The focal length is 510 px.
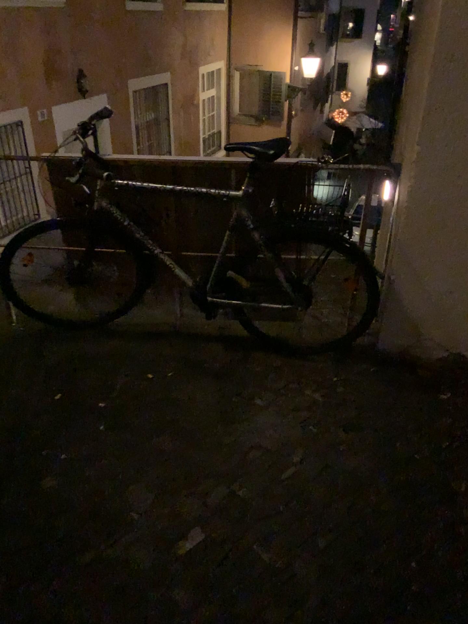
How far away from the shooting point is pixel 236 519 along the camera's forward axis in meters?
1.72

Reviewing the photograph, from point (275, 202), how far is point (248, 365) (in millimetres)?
805

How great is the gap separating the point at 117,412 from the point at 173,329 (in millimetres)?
691

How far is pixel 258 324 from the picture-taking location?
9.29 feet

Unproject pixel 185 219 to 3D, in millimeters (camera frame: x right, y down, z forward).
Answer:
(-233, -418, 2504)

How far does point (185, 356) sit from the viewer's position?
2572mm

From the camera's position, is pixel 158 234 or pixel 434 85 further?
pixel 158 234

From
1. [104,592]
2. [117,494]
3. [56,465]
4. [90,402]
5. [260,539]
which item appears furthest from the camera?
[90,402]

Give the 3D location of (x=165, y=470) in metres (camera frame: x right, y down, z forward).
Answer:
(-0.25, 0.61, 1.91)

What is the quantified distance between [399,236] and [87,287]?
159 cm

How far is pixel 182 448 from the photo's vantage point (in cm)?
201

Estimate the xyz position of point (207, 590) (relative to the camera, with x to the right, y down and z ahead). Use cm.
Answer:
(-8, 84, 152)

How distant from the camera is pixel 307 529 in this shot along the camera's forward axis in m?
1.68

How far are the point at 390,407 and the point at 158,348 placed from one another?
1.16 meters

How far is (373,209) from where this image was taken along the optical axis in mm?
3596

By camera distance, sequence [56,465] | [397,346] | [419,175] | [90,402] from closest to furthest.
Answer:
[56,465] → [419,175] → [90,402] → [397,346]

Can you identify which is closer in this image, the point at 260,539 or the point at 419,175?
the point at 260,539

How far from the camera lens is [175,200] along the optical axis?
8.02ft

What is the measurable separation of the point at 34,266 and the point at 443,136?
1924mm

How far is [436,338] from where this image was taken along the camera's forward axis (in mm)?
2340

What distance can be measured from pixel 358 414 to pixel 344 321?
0.64 meters

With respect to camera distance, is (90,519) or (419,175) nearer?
(90,519)

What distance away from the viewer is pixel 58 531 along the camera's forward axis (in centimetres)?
168
